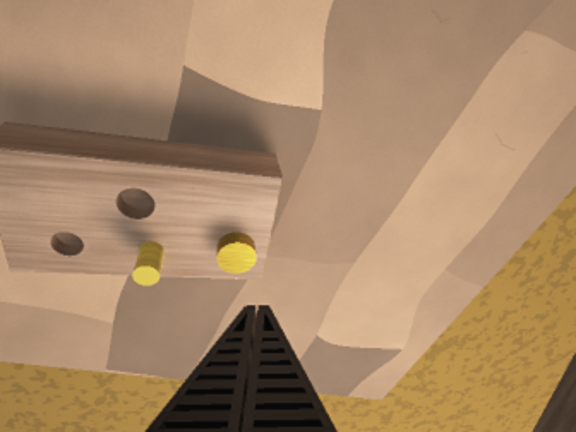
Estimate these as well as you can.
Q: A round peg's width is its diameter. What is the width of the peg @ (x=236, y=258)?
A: approx. 16 mm
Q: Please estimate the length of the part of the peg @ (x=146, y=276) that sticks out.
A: approx. 15 mm
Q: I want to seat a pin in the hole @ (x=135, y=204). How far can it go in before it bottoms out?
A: approx. 8 mm
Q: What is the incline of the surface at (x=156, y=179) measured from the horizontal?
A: approx. 0 degrees
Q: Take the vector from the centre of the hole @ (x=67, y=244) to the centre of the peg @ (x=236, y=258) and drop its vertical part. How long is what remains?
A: approx. 65 mm
